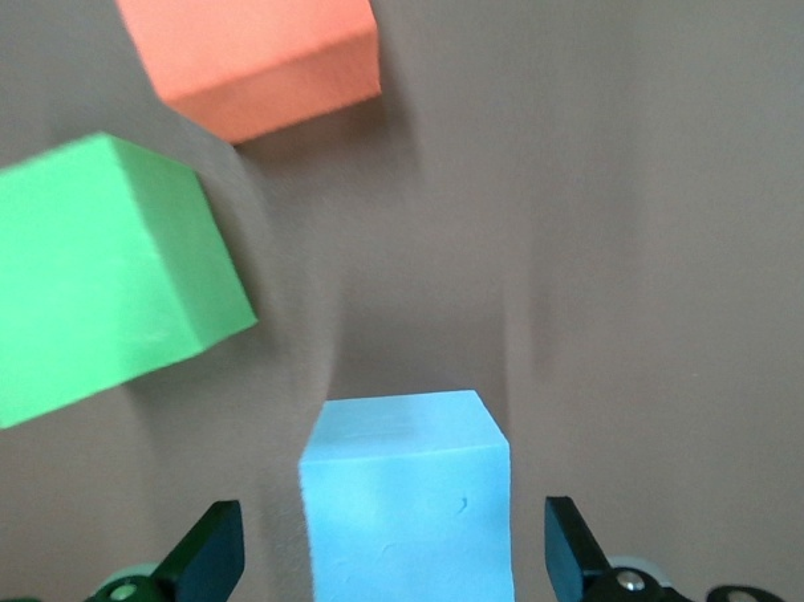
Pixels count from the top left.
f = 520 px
For the orange block near column 246, row 66 to end up where the green block near column 120, row 281 is, the camera-frame move is 34 mm to the left, 56 mm down and 3 mm forward.
Left/right direction to push the orange block near column 246, row 66 to the light blue block near column 405, row 474: right.
In this shot, the vertical image direction of the light blue block near column 405, row 474 with respect to the green block near column 120, row 281 is down.
